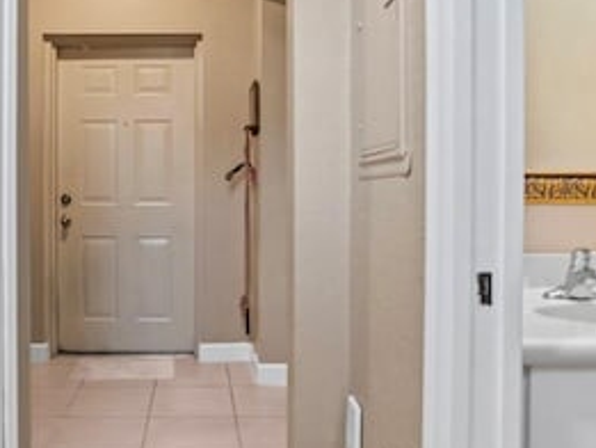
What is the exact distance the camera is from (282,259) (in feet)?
13.0

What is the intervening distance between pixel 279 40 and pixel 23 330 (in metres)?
2.52

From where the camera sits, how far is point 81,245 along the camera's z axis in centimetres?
438

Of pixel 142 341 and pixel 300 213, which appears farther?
pixel 142 341

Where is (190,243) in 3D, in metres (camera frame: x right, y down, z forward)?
(-0.76, 0.13, 4.48)

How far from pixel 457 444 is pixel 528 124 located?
1.02 m

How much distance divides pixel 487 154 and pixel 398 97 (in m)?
0.41

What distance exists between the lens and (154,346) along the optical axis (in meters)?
4.50

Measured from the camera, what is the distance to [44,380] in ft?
12.3

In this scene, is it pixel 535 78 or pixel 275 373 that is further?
pixel 275 373

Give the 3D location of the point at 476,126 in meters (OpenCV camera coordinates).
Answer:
(0.29, -0.17, 1.15)

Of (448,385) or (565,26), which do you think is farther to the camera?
(565,26)

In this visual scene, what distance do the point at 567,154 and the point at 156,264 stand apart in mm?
3114

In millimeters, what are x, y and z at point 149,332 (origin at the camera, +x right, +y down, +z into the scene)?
(-1050, 749, 4487)

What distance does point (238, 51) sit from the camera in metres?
4.27

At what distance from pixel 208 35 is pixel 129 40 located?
54 centimetres

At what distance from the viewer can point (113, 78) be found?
169 inches

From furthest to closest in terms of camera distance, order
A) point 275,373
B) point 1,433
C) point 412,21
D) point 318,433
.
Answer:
point 275,373, point 318,433, point 1,433, point 412,21

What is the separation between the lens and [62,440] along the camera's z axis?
2.87 m

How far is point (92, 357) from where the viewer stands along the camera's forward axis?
435 centimetres

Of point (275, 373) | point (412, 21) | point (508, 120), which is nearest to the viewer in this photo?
point (508, 120)

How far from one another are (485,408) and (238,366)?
3.22m

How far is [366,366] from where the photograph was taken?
1.82m
